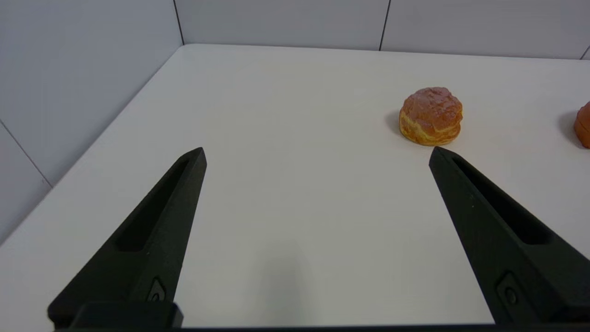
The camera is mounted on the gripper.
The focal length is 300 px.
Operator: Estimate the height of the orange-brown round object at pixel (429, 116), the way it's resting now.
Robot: About 5.7 centimeters
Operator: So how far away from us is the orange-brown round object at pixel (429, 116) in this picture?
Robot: About 34.8 centimeters
